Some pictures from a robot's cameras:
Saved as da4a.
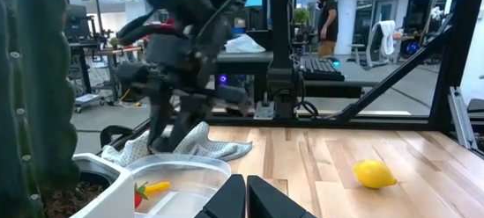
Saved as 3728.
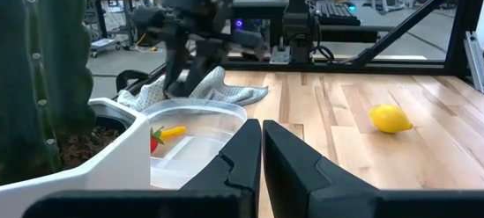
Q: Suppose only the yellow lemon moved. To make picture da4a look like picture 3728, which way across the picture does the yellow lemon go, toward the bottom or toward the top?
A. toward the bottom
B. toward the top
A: B
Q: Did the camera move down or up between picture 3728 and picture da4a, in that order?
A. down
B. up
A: B
